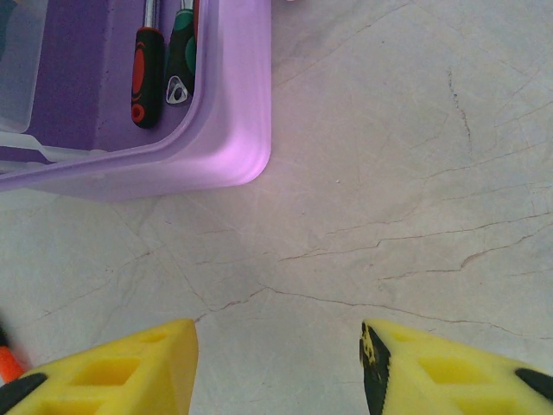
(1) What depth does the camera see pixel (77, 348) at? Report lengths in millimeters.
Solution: Depth: 219 mm.
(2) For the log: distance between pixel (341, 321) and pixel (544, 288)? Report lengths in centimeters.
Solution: Estimated: 8.0 cm.
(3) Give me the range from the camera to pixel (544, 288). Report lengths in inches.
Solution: Around 5.0 in.
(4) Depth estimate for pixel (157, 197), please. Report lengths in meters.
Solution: About 0.215 m from the camera.
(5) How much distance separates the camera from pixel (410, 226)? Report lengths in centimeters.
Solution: The depth is 15.1 cm.
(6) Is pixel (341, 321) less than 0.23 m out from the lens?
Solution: yes
